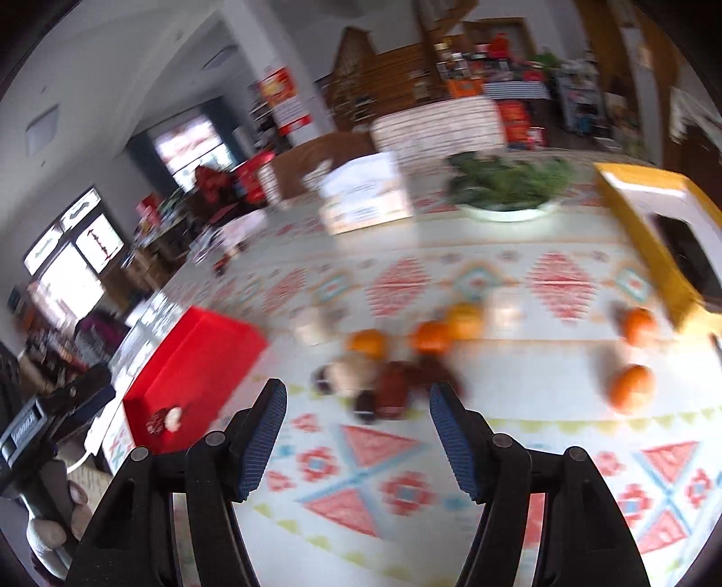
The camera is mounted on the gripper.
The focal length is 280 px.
closest to cam between the point at (248, 286) and the point at (338, 508)?
[A] the point at (248, 286)
[B] the point at (338, 508)
B
How far back from the lens is the point at (185, 170)?
[A] 645 inches
[B] 282 inches
[C] 187 inches
[D] 427 inches
C
I want the one farther from the camera, the point at (447, 343) or the point at (300, 343).
[A] the point at (300, 343)
[B] the point at (447, 343)
A
What's the range from the camera to the point at (272, 509)?
[A] 1 inch
[B] 4 inches
[C] 2 inches
[D] 7 inches
D
What is the distance between the camera and the point at (317, 128)?
[A] 190 inches
[B] 41 inches
[C] 89 inches
C
